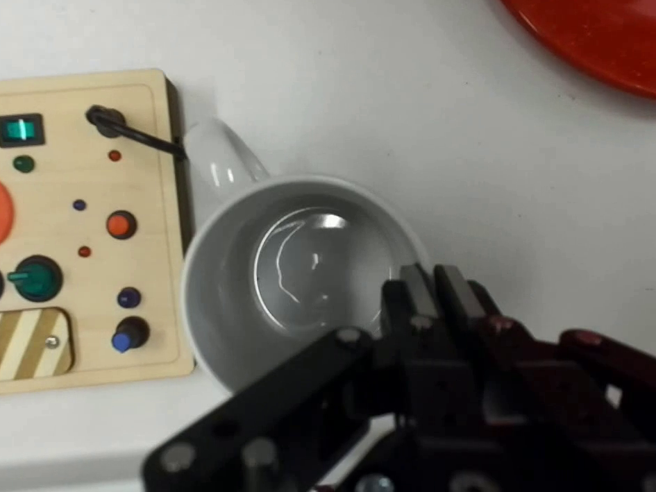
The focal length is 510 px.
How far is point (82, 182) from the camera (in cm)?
25.2
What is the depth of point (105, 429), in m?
0.284
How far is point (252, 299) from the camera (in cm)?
21.6
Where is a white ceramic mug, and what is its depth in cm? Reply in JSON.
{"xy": [301, 244], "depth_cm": 22.5}
